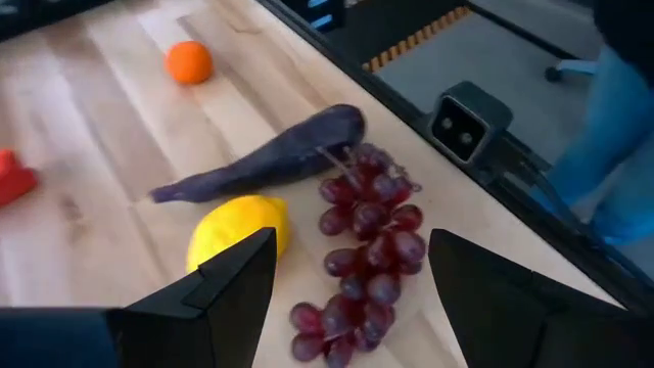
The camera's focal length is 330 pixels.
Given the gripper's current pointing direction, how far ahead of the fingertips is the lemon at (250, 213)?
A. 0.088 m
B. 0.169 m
A.
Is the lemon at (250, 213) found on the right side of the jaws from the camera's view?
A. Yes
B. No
B.
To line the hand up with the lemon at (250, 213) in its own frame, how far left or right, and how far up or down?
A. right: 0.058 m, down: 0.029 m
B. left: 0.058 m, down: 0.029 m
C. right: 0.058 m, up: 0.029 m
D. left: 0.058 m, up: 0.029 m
B.
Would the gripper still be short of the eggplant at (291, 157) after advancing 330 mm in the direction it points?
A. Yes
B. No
B.
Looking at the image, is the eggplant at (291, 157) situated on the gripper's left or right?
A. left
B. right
A.
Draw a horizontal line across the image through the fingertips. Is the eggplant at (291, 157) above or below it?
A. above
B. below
A.
